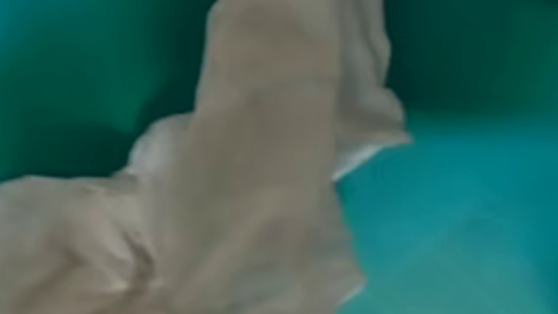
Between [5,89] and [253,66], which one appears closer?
[253,66]

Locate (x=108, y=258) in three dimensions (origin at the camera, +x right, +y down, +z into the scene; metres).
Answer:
(-0.022, 0.014, 0.094)

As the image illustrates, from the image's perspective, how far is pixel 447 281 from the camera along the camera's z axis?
0.102 meters

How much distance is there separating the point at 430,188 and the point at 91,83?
0.049 meters

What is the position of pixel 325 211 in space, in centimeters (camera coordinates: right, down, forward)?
(0.6, 0.7, 8.2)

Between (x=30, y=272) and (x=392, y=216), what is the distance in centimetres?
5.0

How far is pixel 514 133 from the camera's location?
0.298 ft

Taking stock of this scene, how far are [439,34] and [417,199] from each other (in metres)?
0.024

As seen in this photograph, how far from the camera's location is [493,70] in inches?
3.45

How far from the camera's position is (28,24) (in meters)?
0.097

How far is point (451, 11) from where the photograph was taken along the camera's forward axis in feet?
0.281

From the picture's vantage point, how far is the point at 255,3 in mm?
77

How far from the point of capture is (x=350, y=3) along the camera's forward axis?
78 mm

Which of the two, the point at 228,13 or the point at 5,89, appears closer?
the point at 228,13

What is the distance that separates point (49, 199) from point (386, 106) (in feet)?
0.156

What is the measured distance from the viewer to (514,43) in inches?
3.38

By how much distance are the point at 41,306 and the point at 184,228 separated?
0.027 meters

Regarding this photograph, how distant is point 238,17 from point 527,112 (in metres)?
0.040

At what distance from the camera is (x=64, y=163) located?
4.07 inches

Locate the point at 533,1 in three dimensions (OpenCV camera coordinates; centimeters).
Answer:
(3.2, -2.0, 8.4)
